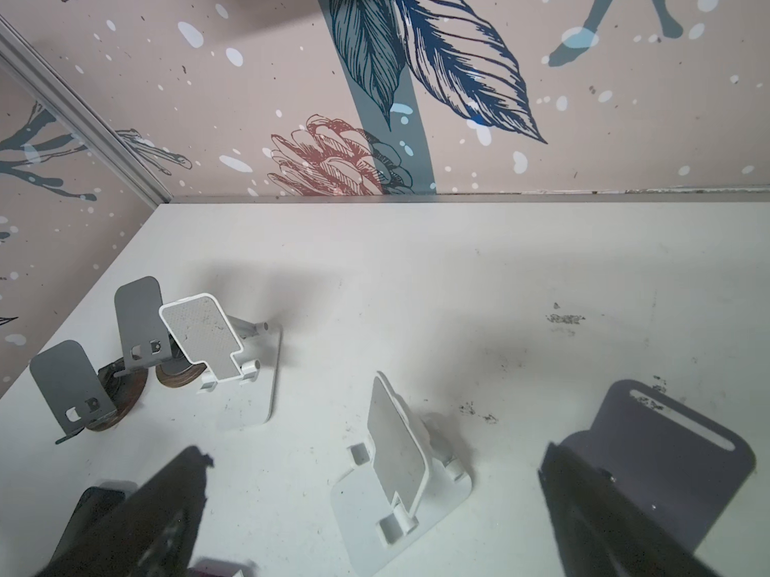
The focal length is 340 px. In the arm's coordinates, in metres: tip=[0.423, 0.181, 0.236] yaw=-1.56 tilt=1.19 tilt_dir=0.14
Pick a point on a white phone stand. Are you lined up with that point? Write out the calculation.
White phone stand: pixel (237, 348)
Going straight down, the gripper lands at: (465, 541)
Gap right in the image ≈ -0.199 m
Gap up in the image ≈ 0.146 m
Image right, in the arm's axes = (cos(yaw), sin(yaw)) = (cos(-1.56), sin(-1.56)) = (0.011, -1.000)
Image up, in the arm's axes = (-sin(yaw), cos(yaw)) = (1.000, 0.011)
Move = gap right × image right + gap up × image up = -0.199 × (0.011, -1.000) + 0.146 × (1.000, 0.011) = (0.144, 0.201) m
New position = tip + move = (0.423, 0.181) + (0.144, 0.201) = (0.567, 0.382) m
Distance to move = √(0.144² + 0.201²) = 0.247 m
Lined up (within 0.02 m)? 0.247 ≥ 0.02, so no
